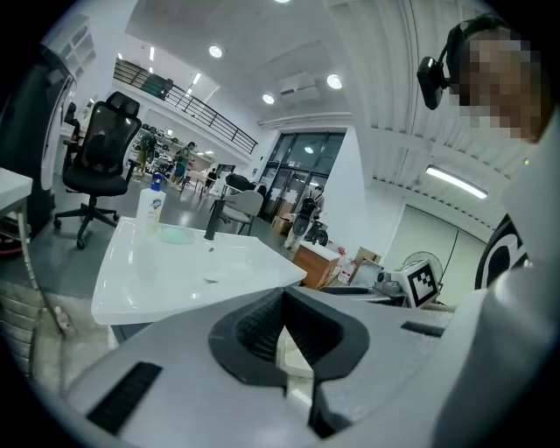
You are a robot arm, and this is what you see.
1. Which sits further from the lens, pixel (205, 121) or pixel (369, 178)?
pixel (205, 121)
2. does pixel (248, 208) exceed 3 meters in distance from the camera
no
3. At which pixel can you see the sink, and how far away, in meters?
(176, 272), 0.3 meters
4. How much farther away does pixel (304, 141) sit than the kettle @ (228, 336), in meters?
can't see any kettle
